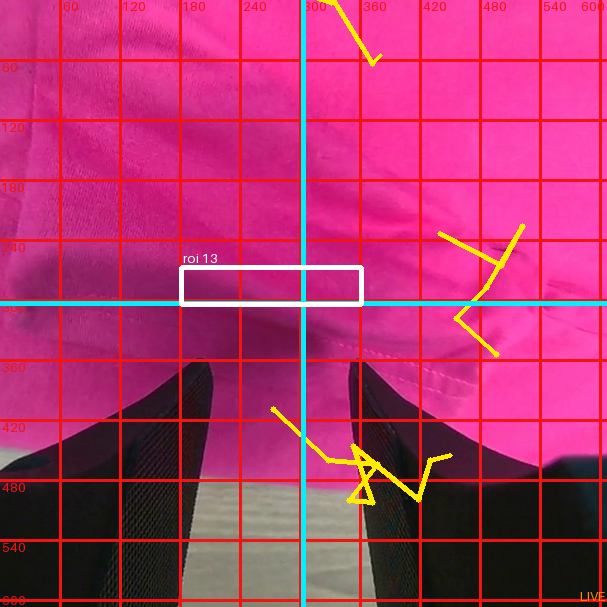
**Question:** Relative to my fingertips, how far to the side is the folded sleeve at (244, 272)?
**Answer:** Left: 1.0 centimetres.

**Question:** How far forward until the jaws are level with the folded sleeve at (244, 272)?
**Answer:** 2.1 centimetres.

